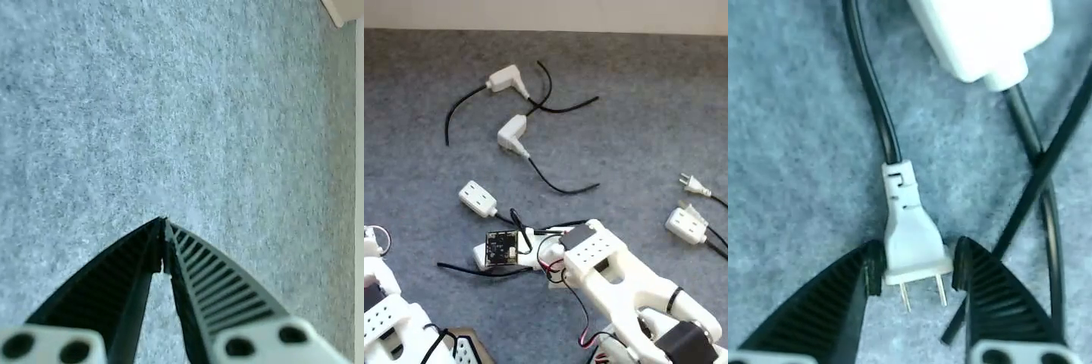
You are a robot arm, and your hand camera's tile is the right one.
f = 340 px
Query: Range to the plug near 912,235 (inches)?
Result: 4.1
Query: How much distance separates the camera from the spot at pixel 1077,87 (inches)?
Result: 4.1
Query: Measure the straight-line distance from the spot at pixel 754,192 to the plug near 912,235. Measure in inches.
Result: 2.0
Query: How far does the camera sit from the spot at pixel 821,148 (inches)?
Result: 4.1
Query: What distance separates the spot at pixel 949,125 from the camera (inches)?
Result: 4.1
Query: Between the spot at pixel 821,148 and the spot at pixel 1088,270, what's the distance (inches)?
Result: 4.3
